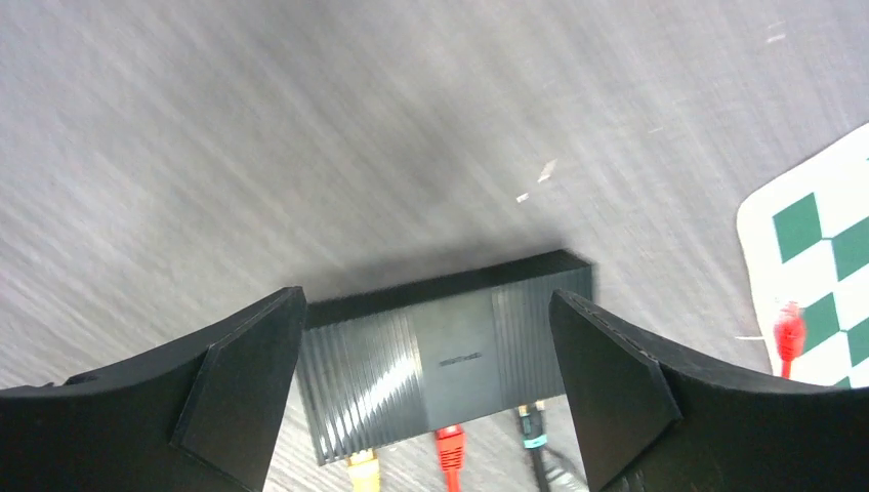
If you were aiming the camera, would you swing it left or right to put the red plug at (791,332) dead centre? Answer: right
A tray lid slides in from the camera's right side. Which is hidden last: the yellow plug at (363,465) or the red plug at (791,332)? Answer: the yellow plug
